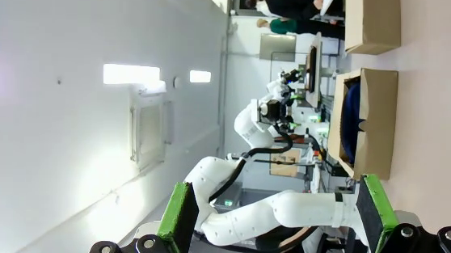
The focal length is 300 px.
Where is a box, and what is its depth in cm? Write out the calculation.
Pixel: (377, 104)
Opposite edges: (357, 179), (367, 68)
Size in the image = √((367 − 357)² + (179 − 68)²) = 111 px
Actual size ≈ 23.7 cm
Distance = focal length × actual size ÷ size in the image = 300 × 23.7 ÷ 111 = 64.1 cm
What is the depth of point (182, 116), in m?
3.753
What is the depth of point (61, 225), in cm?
155.4
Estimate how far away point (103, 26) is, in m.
2.034
